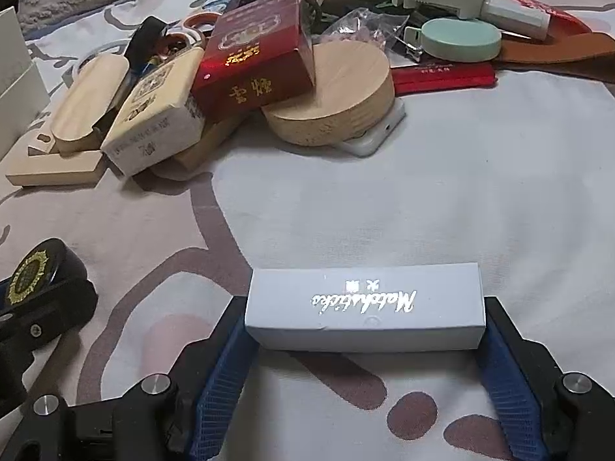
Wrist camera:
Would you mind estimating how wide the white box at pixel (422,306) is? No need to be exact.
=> 1 inch
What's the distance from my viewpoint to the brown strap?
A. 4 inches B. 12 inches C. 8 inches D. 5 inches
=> C
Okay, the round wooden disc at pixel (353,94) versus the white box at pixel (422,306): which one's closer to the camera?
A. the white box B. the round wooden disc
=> A
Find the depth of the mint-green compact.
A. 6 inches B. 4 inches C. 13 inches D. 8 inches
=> D
